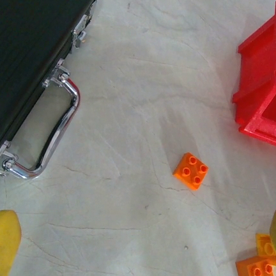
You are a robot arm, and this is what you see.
end effector lateral offset to the chrome handle located at (x=57, y=139): Left by 8.4cm.
the single orange square brick located at (x=191, y=171) side-to-side offset from the fingertips: Right by 5.5cm.
distance camera to the chrome handle located at (x=57, y=139): 24.7cm.
forward fingertip travel left to the single orange square brick located at (x=191, y=171): 16.6cm.
